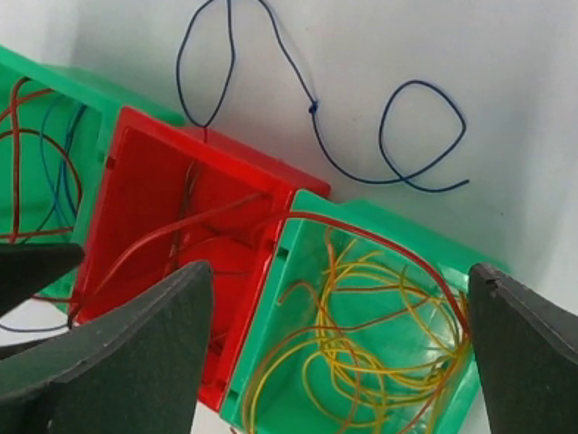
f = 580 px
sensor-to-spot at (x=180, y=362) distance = 5 inches
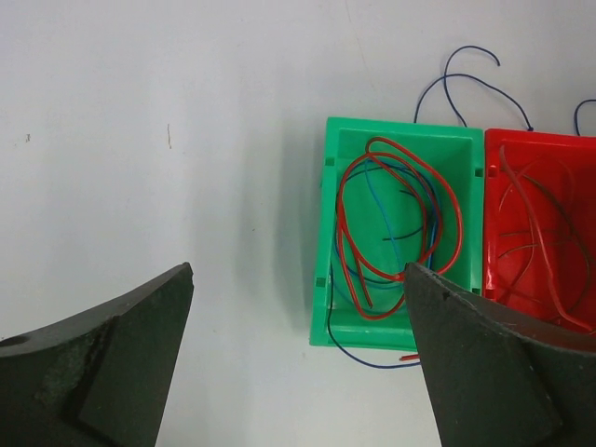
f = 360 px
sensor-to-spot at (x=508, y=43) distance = 14 inches
